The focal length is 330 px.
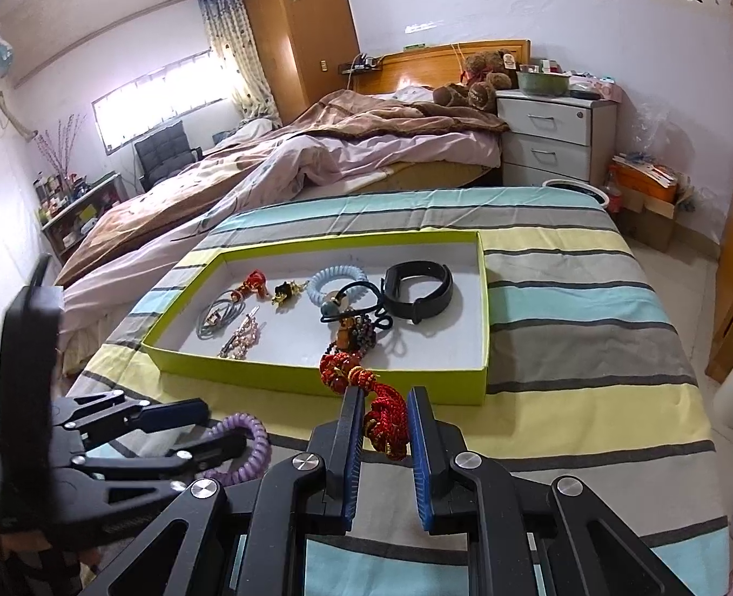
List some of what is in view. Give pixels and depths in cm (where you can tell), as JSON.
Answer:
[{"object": "red knotted tassel charm", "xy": [379, 416], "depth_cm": 11.4}, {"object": "beaded bracelet", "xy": [355, 332]}]

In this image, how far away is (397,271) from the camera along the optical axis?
0.271 meters

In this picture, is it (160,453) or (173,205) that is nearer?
(160,453)

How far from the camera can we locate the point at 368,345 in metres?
0.219

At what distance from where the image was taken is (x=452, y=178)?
112.9 centimetres

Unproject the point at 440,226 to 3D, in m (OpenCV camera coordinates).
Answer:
(0.081, -0.079, 0.354)

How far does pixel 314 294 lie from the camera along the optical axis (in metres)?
0.284

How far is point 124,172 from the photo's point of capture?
2.079m

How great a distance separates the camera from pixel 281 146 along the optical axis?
2.733 feet

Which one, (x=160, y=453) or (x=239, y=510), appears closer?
(x=239, y=510)

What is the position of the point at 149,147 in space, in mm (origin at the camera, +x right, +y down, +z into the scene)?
(-1749, -1225, 2057)

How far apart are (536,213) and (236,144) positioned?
258.8 cm

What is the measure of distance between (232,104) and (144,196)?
4.639 ft

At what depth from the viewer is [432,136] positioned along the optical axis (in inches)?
41.01

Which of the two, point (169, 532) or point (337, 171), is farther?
point (337, 171)

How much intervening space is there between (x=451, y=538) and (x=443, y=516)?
91 mm

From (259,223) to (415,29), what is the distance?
2083mm

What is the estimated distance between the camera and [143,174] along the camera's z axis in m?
2.153
